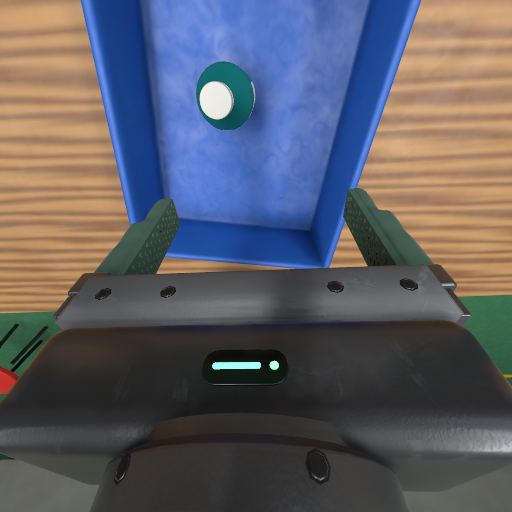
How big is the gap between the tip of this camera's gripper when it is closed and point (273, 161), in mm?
340

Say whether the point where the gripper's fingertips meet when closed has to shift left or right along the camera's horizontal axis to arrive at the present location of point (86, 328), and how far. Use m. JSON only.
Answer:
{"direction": "left", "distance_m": 0.049}

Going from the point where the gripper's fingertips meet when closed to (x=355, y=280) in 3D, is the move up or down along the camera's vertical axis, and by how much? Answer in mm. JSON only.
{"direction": "down", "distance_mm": 39}

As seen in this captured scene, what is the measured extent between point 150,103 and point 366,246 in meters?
0.446

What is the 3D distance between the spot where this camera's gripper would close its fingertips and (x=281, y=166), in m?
0.343

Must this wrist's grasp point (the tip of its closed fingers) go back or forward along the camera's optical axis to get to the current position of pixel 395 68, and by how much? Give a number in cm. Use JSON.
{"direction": "forward", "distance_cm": 11.8}

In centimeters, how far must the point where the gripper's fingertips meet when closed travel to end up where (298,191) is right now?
36.2

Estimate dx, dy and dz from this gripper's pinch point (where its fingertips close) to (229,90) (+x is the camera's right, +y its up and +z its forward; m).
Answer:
(-0.027, 0.124, 0.069)

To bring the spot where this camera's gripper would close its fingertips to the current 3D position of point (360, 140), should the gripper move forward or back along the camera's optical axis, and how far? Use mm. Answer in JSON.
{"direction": "forward", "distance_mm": 173}

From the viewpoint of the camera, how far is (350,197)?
14.4cm

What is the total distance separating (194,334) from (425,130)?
55.3 centimetres

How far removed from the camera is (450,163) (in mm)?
471

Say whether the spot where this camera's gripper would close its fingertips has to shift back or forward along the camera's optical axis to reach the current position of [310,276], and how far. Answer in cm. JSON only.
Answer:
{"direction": "back", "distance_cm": 8.5}

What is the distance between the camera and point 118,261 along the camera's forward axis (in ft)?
0.355

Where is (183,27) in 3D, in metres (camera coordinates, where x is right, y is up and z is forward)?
(-0.107, 0.336, 0.358)

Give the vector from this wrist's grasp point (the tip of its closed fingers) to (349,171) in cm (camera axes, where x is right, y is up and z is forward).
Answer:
(13.7, 9.4, 20.1)

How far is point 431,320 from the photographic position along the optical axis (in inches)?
2.42

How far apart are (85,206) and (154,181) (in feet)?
0.654

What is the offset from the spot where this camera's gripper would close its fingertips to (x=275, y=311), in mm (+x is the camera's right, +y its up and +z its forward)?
(3, -47, -95)

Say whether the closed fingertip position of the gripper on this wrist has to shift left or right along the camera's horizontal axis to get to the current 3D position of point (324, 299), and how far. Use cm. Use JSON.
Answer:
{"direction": "right", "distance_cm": 1.7}
